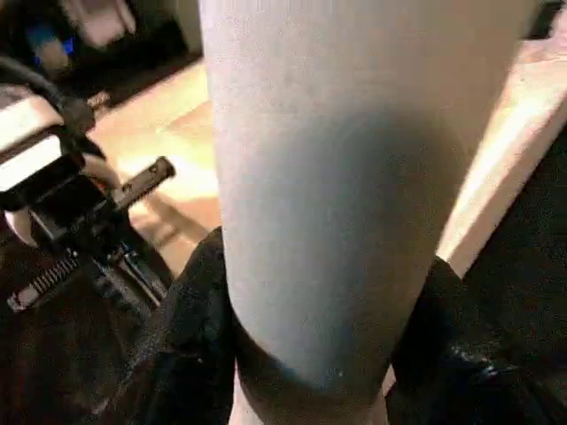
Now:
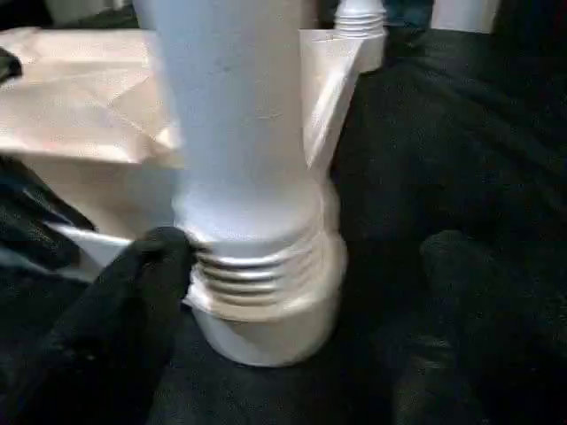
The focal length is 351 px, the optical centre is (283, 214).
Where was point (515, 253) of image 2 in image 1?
out of view
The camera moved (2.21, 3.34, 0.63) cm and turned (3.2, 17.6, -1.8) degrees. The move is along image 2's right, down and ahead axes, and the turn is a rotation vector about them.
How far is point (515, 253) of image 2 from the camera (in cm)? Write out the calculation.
Match in image 1: out of view, so can't triangulate
Estimated depth: about 20.0 cm
